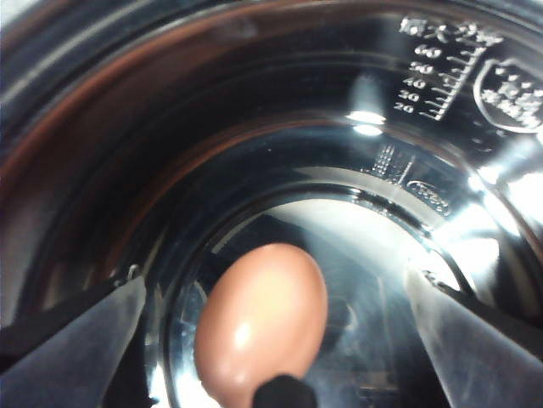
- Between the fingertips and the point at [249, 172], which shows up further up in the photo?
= the point at [249, 172]
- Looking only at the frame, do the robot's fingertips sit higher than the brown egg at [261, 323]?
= yes
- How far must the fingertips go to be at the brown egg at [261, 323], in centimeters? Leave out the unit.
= 2.0
